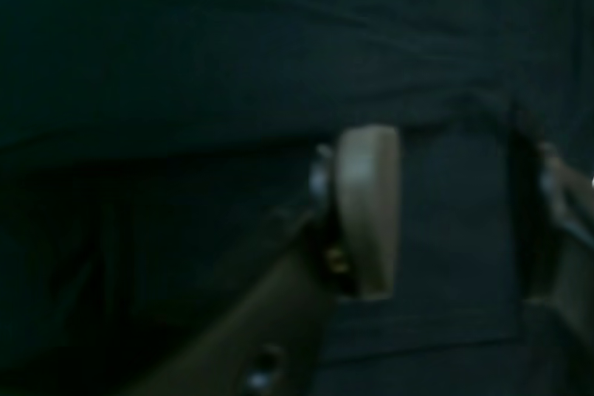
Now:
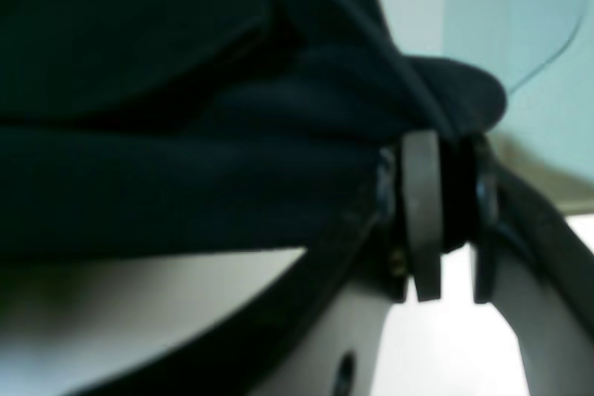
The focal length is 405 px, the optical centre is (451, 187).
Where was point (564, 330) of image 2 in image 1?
on the gripper
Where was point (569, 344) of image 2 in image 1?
on the gripper
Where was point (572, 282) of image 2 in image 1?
on the gripper
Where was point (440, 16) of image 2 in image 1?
out of view
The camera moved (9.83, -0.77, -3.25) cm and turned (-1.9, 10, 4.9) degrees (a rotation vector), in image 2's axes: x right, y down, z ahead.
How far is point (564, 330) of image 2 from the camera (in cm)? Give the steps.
Match in image 1: it moves with the camera, so can't triangulate
Estimated depth ≈ 6.4 cm
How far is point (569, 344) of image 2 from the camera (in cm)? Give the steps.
Match in image 1: it moves with the camera, so can't triangulate
Estimated depth ≈ 6.3 cm
